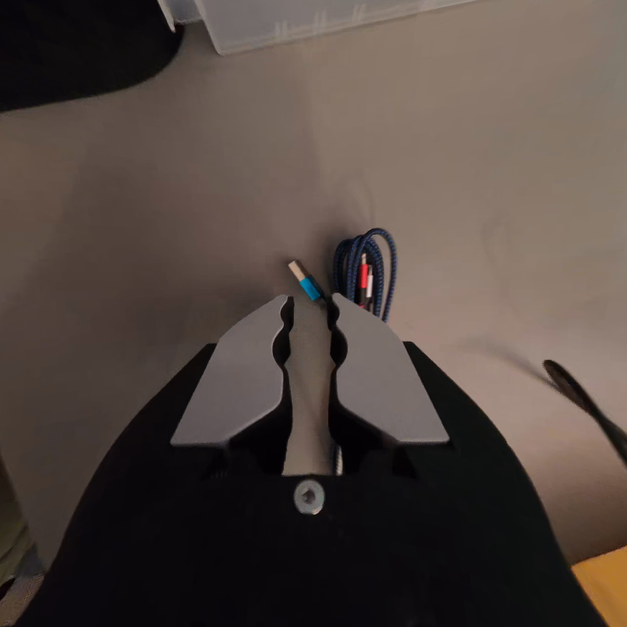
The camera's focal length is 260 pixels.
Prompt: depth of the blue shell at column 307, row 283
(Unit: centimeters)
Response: The blue shell at column 307, row 283 sits about 16.6 centimeters away.

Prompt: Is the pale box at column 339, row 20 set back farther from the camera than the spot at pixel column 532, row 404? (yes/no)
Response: No.

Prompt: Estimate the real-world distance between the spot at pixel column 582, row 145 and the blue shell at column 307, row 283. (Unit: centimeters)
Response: Roughly 21.2 centimeters in a straight line.

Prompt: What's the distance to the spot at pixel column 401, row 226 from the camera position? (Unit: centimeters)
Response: Approximately 17.5 centimeters.

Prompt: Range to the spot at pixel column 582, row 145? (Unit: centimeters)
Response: It's about 18.0 centimeters away.

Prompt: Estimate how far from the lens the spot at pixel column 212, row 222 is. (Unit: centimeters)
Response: It's about 16.7 centimeters away.

